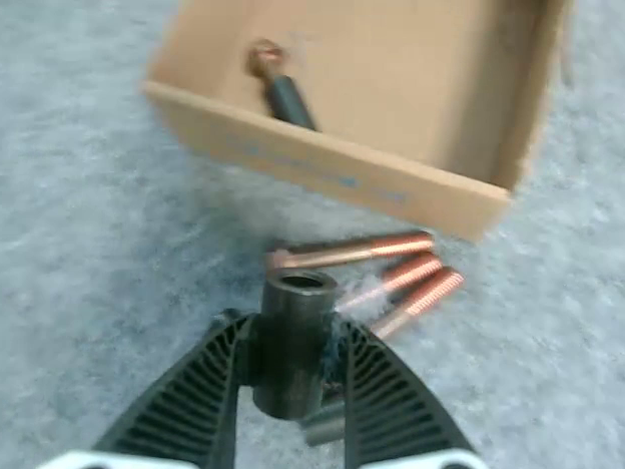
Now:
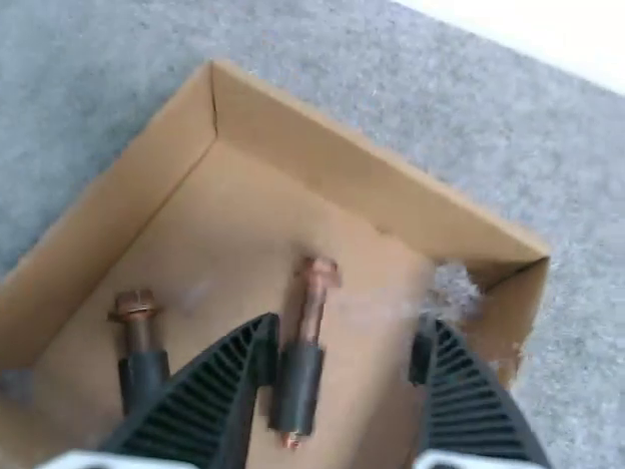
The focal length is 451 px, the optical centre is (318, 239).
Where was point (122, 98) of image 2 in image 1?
out of view
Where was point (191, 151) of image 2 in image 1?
out of view
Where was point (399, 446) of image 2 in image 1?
[503, 116]
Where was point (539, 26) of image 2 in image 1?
out of view
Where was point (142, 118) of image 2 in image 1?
out of view
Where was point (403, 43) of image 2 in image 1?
out of view
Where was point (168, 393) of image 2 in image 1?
on the gripper
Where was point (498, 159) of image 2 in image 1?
out of view
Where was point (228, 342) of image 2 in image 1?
on the gripper
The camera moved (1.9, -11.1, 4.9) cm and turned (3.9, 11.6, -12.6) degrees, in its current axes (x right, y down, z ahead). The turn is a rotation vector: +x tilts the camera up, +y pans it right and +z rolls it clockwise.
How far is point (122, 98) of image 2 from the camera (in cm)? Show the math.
In image 1: out of view, so can't triangulate
Estimated depth ≈ 22.2 cm
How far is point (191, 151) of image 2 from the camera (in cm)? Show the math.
In image 1: out of view, so can't triangulate
Estimated depth ≈ 20.0 cm
